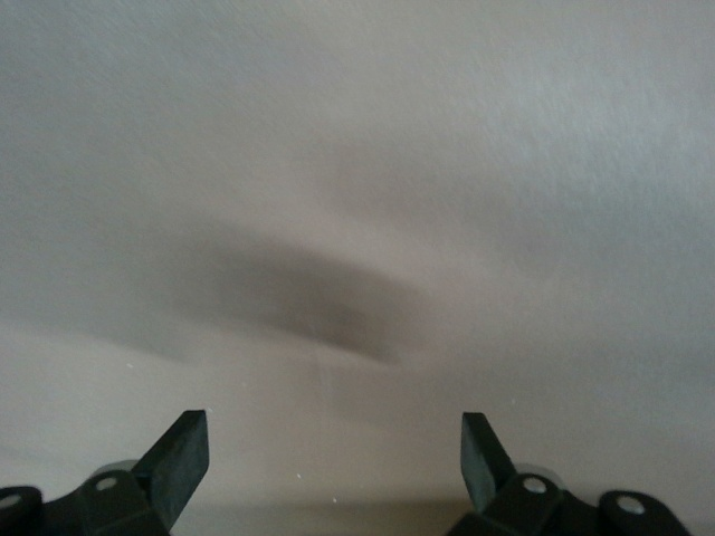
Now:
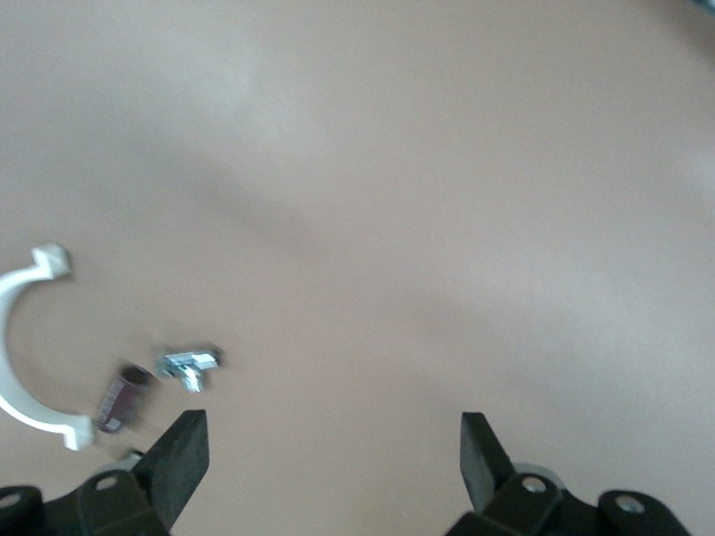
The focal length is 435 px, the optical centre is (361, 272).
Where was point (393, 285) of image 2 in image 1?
[112, 30]
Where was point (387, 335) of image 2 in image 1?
[155, 173]
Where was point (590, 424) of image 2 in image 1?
[676, 261]
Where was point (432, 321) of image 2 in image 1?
[247, 104]
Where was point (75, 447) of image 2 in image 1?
out of view
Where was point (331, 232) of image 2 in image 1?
out of view
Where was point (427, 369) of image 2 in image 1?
[277, 228]
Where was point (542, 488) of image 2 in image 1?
on the gripper
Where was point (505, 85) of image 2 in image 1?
out of view
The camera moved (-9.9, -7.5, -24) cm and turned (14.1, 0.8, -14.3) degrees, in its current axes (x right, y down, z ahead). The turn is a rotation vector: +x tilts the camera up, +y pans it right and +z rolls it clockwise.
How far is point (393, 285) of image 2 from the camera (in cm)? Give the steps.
In image 1: (112, 30)
Lens distortion: small
Without the rotation = (112, 30) rotated by (-14.1, -0.8, 14.3) degrees = (180, 106)
Parallax in x = 180 − 393 = -213 px
Pixels from centre = 180 − 361 = -181 px
Depth = (focal length × move right − pixels from centre × move ahead) / parallax = (435 × (-9.9) − (-181) × (-24)) / (-213) = (-4306.5 − 4344) / (-213) = -8650.5 / (-213) = 40.6 cm
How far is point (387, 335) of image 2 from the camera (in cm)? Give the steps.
In image 1: (155, 173)
Lens distortion: small
Without the rotation = (155, 173) rotated by (-14.1, -0.8, 14.3) degrees = (172, 234)
Parallax in x = 172 − 387 = -215 px
Pixels from centre = 172 − 361 = -189 px
Depth = (focal length × move right − pixels from centre × move ahead) / parallax = (435 × (-9.9) − (-189) × (-24)) / (-215) = (-4306.5 − 4536) / (-215) = -8842.5 / (-215) = 41.1 cm
